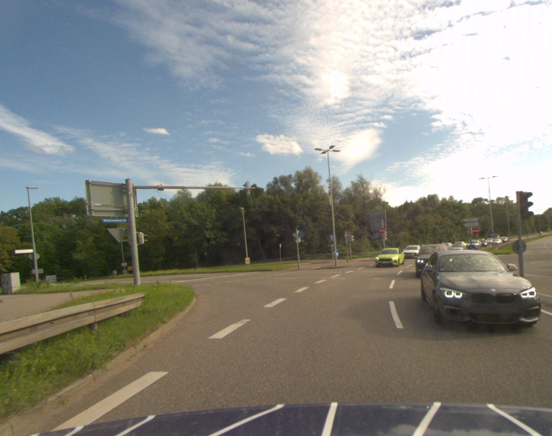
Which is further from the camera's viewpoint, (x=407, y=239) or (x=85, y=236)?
(x=85, y=236)

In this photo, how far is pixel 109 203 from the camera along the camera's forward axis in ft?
55.4

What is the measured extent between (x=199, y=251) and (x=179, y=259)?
8.41 metres

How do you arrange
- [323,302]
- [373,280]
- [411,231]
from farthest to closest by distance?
1. [411,231]
2. [373,280]
3. [323,302]

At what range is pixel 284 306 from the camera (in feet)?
29.3

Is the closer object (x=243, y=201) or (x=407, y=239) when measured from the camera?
(x=243, y=201)

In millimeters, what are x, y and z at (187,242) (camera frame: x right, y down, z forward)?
(-15197, 4671, 59096)

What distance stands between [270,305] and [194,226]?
42.6m

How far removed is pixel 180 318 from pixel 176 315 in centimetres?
15

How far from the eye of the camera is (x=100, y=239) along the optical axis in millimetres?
69679

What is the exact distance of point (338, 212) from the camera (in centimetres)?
5346

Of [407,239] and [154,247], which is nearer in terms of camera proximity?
[154,247]

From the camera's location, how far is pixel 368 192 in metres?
72.6

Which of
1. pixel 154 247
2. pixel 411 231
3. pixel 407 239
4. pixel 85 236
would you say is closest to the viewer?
pixel 154 247

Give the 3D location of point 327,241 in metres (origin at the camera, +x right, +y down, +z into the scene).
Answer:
(10.24, 4.46, 58.19)

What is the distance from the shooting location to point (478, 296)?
16.6 ft

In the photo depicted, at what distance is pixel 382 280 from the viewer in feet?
46.3

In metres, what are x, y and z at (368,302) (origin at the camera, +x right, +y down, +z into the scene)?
(2.74, 2.49, 8.46)

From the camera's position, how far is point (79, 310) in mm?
9175

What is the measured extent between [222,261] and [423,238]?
43.6m

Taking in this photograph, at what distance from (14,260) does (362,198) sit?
296ft

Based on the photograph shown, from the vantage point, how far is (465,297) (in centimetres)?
525

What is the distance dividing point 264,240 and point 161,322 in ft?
158
